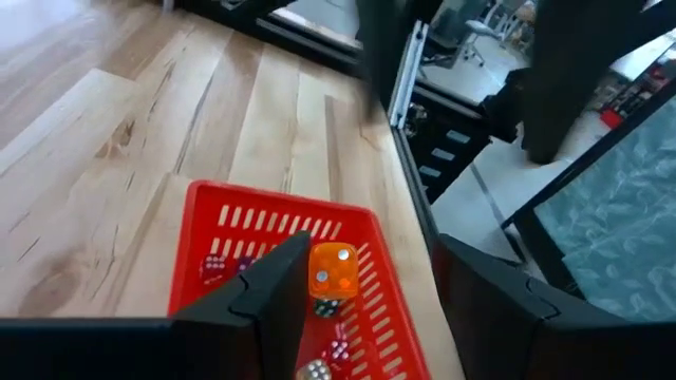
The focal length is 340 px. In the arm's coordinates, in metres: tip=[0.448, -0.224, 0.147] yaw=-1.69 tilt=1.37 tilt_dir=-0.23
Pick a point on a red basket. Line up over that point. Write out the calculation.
Red basket: pixel (240, 220)
Going straight down, the gripper lands at: (371, 252)
Error right in the picture ≈ -0.039 m
Error up in the picture ≈ 0.077 m
Picture right, in the arm's axes = (cos(yaw), sin(yaw)) = (cos(-1.69), sin(-1.69)) = (-0.119, -0.993)
Picture up, in the arm's axes = (-sin(yaw), cos(yaw)) = (0.993, -0.119)
Move = error right * picture right + error up * picture up = -0.039 * (-0.119, -0.993) + 0.077 * (0.993, -0.119) = (0.081, 0.030) m
New position = tip + move = (0.448, -0.224) + (0.081, 0.030) = (0.529, -0.194) m
Distance to move = sqrt(0.081^2 + 0.030^2) = 0.086 m
Lined up before moving (within 0.02 m)? 0.086 >= 0.02, so no
